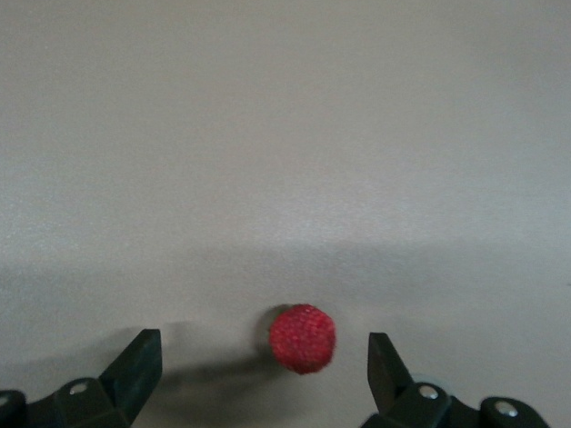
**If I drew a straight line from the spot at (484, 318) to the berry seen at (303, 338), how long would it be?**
Approximately 122 mm.

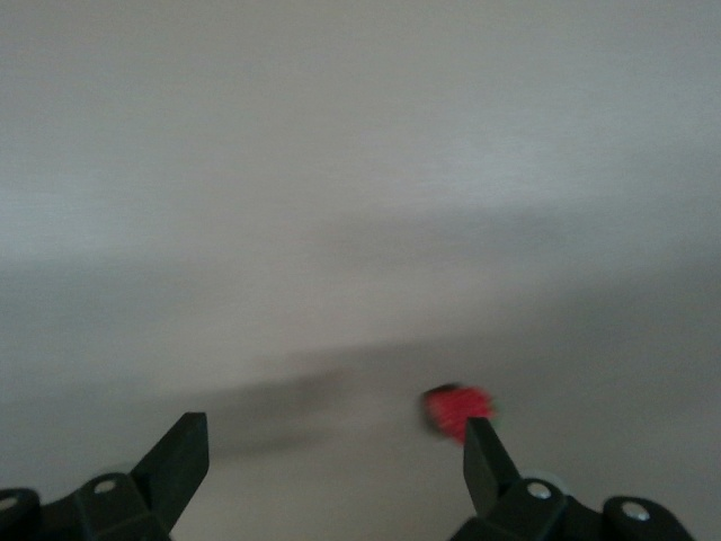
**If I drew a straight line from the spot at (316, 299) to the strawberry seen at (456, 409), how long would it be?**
Approximately 95 mm.

